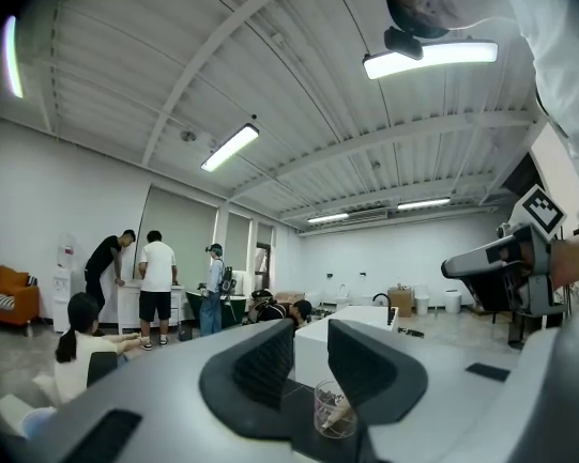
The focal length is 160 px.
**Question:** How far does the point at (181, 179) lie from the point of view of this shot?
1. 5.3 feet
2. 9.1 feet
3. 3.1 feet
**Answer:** 2

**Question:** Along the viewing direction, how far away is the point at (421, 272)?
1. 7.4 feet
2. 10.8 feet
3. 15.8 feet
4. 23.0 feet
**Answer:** 2

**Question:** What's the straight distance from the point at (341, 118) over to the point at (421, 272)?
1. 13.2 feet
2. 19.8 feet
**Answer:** 1

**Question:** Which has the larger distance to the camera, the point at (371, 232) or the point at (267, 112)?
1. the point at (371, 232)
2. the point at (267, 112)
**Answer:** 1

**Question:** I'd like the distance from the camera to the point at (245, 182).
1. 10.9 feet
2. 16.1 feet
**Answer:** 1

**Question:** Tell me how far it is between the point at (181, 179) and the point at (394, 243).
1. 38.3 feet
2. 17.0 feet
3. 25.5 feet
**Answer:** 2

